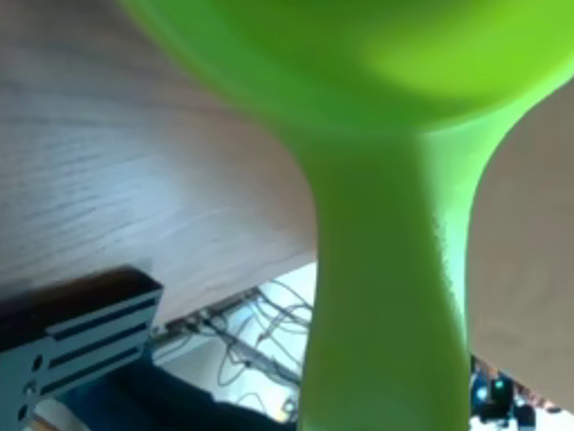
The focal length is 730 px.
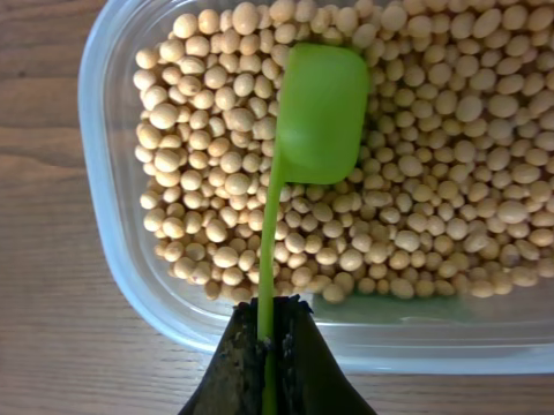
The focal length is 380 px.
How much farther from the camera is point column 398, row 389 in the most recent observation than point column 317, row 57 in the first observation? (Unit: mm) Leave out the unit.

119

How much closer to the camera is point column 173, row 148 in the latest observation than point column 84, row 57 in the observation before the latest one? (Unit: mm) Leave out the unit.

251

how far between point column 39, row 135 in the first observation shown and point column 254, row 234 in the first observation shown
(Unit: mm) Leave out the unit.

277

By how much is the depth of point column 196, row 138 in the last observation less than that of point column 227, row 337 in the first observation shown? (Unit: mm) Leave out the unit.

2827

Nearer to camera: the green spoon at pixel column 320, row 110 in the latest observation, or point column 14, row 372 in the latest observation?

green spoon at pixel column 320, row 110 in the latest observation

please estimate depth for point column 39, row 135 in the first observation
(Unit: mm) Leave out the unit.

371

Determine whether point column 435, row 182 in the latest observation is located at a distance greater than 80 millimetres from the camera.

yes

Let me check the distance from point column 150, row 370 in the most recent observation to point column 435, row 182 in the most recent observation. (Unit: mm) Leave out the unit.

183

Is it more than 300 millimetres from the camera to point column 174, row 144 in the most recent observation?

no

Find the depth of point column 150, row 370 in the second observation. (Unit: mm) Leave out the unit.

212

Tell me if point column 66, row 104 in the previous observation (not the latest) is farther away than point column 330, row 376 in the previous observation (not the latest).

yes

